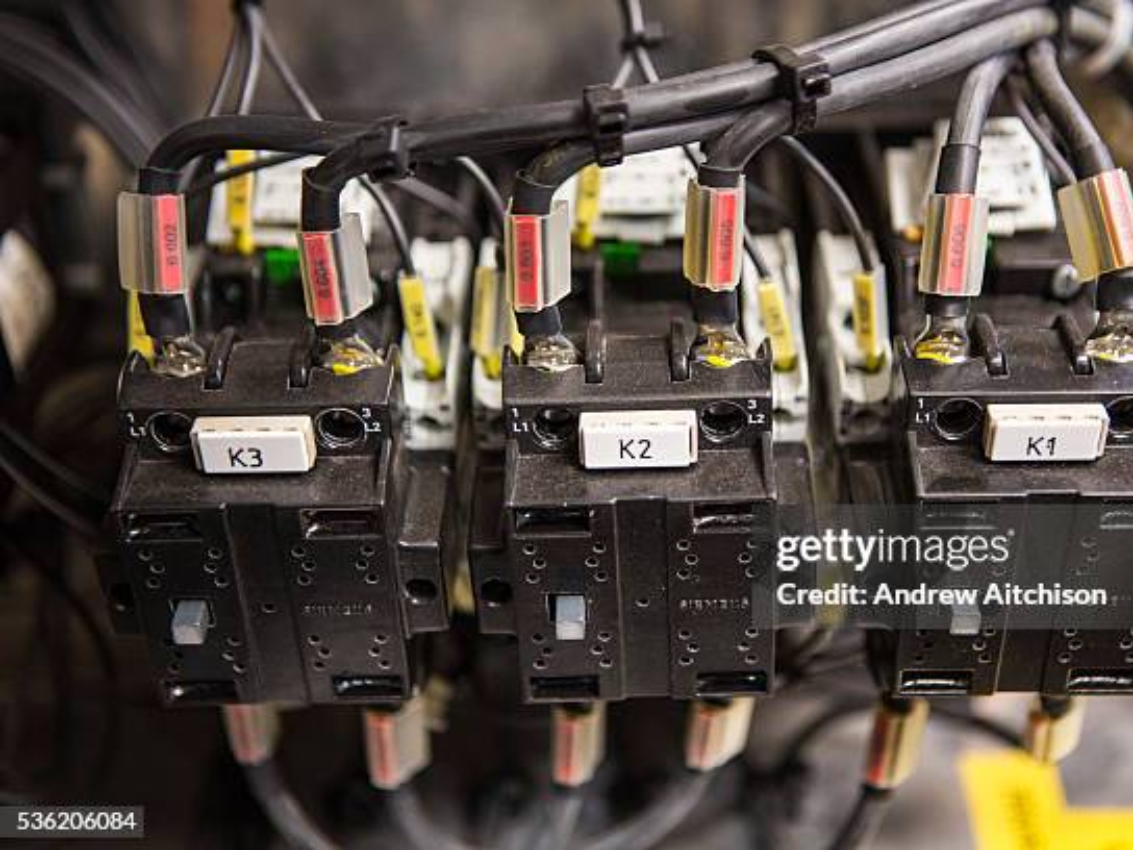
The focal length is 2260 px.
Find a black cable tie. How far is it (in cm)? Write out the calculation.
Pixel: (798, 82)
Edge pixels: (782, 44), (813, 128)
Span in the image = sqrt((813 - 782)^2 + (128 - 44)^2) = 90 px
True span: about 1.7 cm
Distance = focal length * true span / span in the image = 2260 * 1.7 / 90 = 42.7 cm
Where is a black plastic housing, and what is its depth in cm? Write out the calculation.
Pixel: (1044, 519)
Edge pixels: (1031, 690), (1061, 315)
Span in the image = sqrt((1061 - 1031)^2 + (690 - 315)^2) = 376 px
True span: about 7.7 cm
Distance = focal length * true span / span in the image = 2260 * 7.7 / 376 = 46.3 cm
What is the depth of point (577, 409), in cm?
45.4
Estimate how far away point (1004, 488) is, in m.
0.455
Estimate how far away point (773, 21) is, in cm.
61.4
